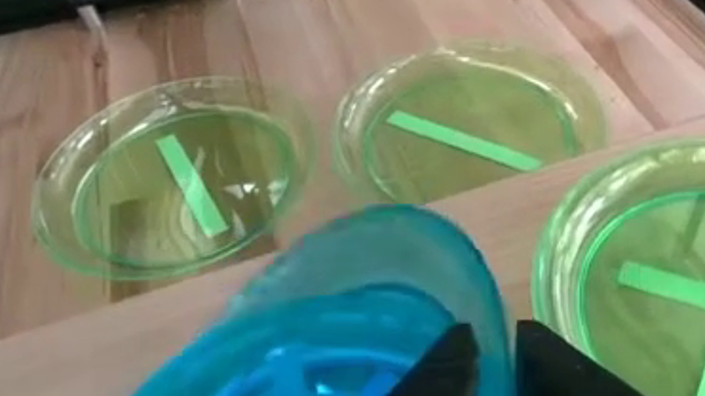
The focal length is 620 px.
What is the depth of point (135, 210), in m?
0.34
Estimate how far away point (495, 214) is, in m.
0.27
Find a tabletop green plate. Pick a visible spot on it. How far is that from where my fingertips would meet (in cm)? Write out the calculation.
Where the fingertips would meet: pixel (498, 348), depth ≈ 10.9 cm
Tabletop green plate: pixel (477, 109), depth ≈ 38.2 cm
Forward = object depth − fingertip depth = 38.2 − 10.9 = 27.3 cm
Right of the fingertips ≈ 1.4 cm
Down from the fingertips ≈ -10.0 cm
Straight-line distance = √(forward² + right² + down²) = √(27.3² + 1.4² + (-10.0)²) = 29.1 cm
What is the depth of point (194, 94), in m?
0.41
